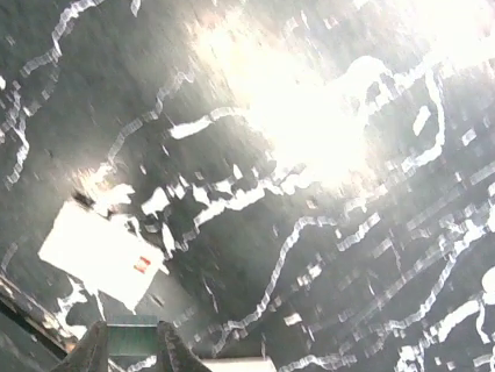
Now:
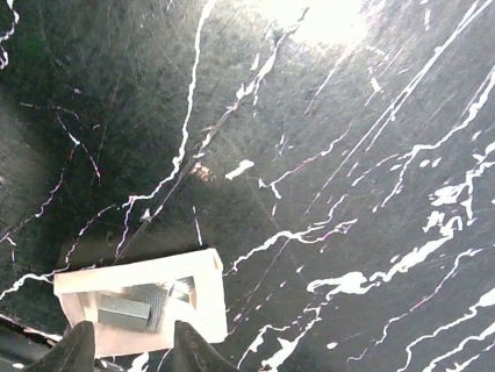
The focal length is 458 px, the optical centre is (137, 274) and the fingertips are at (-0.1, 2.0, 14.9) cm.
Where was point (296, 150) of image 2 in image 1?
[325, 316]
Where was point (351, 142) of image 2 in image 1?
[357, 317]
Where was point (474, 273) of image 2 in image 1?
out of view
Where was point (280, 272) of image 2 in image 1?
out of view
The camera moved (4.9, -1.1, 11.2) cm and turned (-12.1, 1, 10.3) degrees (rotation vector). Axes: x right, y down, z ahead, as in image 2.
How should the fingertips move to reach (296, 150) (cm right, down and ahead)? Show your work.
In image 1: (325, 316)
Lens distortion: small
With the camera's turn undone = (325, 316) rotated by (12.1, -1, -10.3) degrees = (313, 186)
Disparity in y = 186 − 150 = 36 px
Pixels from centre = 186 − 274 = -88 px
Depth = (focal length × move down − pixels from centre × move ahead) / disparity = (458 × (-1.1) − (-88) × 11.2) / 36 = (-503.8 − (-985.6)) / 36 = 481.8 / 36 = 13.4 cm
Right of the camera = (x − centre x) × depth / focal length = (296 − 137) × 13.4 / 458 = 4.7 cm
Down from the camera = (y − centre y) × depth / focal length = (150 − 274) × 13.4 / 458 = -3.6 cm
From the fingertips = (right, down, depth) − fingertips = (4.7, -3.6, 13.4) − (-0.1, 2.0, 14.9) = (4.8, -5.6, -1.5) cm
Between the fingers? no
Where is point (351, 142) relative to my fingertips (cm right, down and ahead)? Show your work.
In image 1: (357, 317)
Lens distortion: small
With the camera's turn undone = (357, 317) rotated by (12.1, -1, -10.3) degrees = (345, 181)
Disparity in y = 181 − 142 = 39 px
Pixels from centre = 181 − 274 = -93 px
Depth = (focal length × move down − pixels from centre × move ahead) / disparity = (458 × (-1.1) − (-93) × 11.2) / 39 = (-503.8 − (-1041.6)) / 39 = 537.8 / 39 = 13.8 cm
Right of the camera = (x − centre x) × depth / focal length = (351 − 137) × 13.8 / 458 = 6.4 cm
Down from the camera = (y − centre y) × depth / focal length = (142 − 274) × 13.8 / 458 = -4.0 cm
From the fingertips = (right, down, depth) − fingertips = (6.4, -4.0, 13.8) − (-0.1, 2.0, 14.9) = (6.5, -6.0, -1.1) cm
Between the fingers? no
